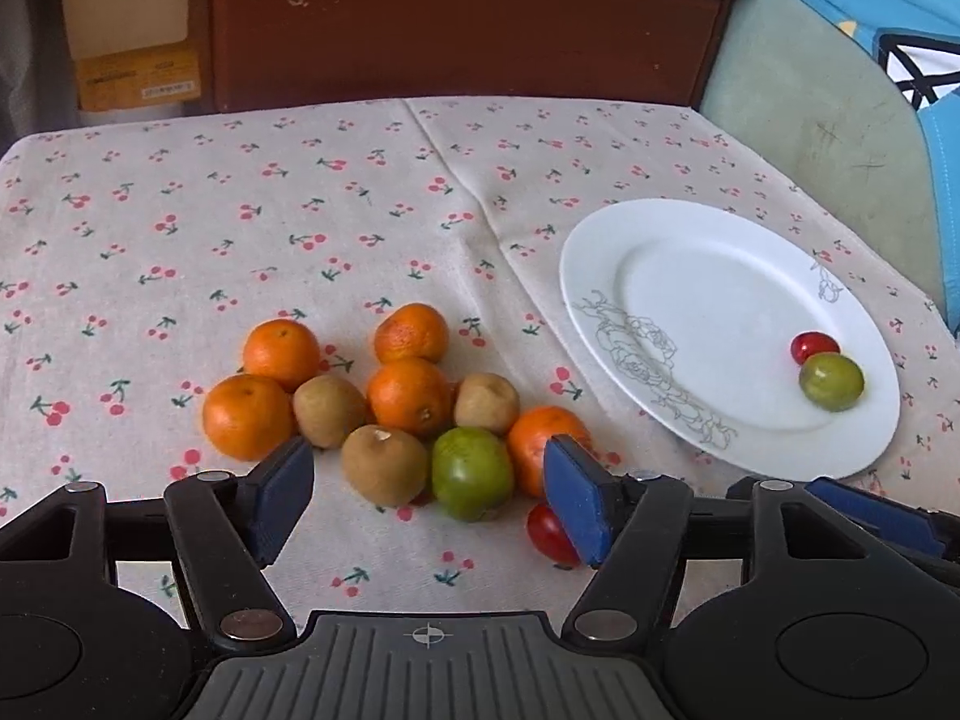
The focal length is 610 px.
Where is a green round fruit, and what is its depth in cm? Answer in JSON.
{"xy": [472, 472], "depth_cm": 18.9}
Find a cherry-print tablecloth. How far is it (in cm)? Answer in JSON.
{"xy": [284, 229], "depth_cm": 30.5}
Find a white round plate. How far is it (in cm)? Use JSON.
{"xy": [697, 310], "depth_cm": 29.3}
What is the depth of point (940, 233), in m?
0.30
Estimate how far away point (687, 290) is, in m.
0.30
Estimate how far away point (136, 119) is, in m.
0.53
